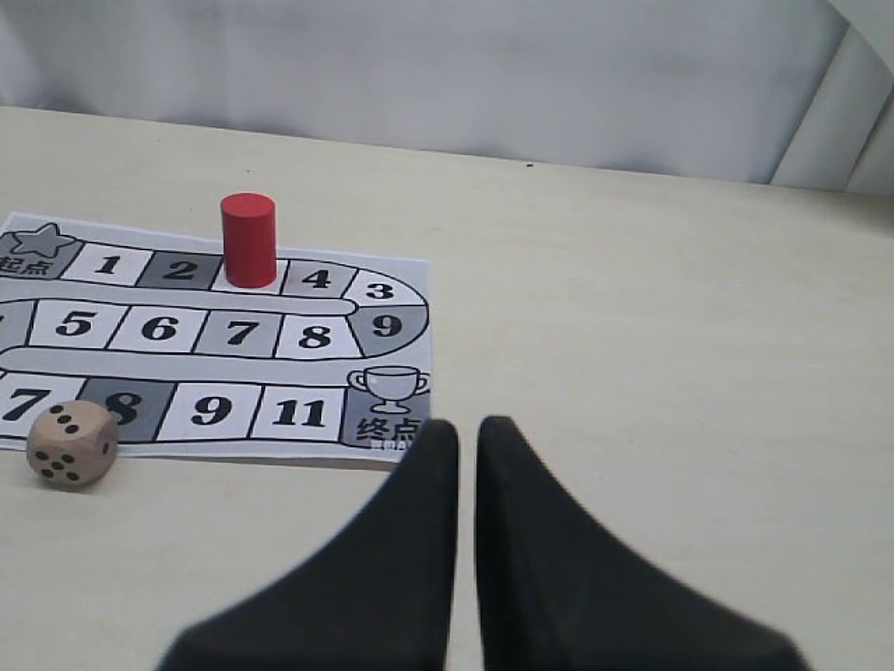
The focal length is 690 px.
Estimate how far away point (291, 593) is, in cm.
6.4
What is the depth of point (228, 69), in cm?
65.7
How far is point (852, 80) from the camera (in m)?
0.685
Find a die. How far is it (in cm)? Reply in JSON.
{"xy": [73, 445], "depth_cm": 30.9}
